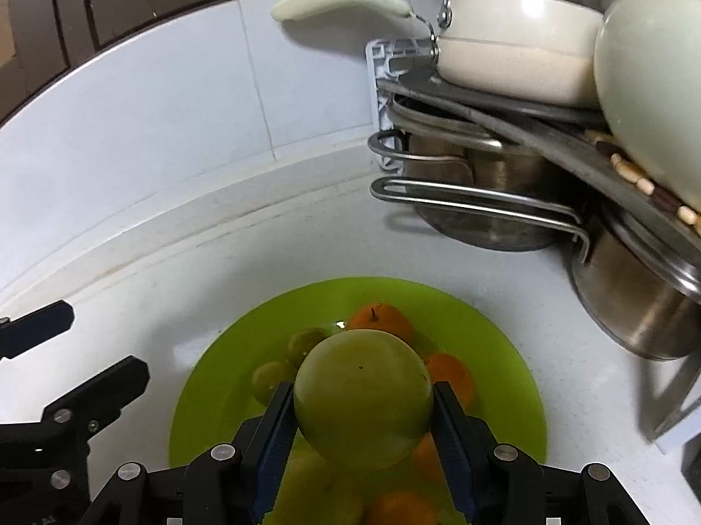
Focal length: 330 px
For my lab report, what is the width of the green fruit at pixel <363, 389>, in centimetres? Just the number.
4.2
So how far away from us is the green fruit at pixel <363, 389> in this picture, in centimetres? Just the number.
9.2
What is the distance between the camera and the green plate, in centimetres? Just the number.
20.8
